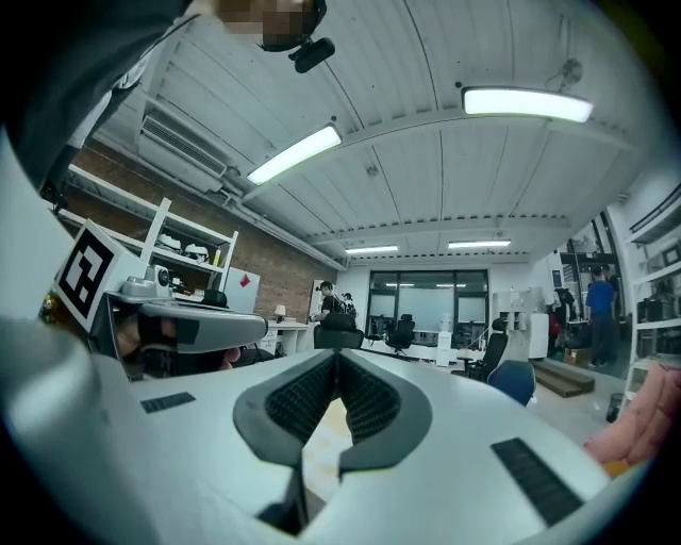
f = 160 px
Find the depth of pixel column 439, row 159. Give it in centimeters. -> 148.2 cm.
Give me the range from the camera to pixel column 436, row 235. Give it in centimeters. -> 319.7 cm.
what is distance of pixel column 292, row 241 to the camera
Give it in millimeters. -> 3485 mm.
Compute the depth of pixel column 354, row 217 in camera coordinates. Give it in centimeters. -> 307.4 cm.
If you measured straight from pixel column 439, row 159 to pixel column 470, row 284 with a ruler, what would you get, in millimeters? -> 3827 mm.
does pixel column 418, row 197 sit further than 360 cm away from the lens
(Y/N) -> N.
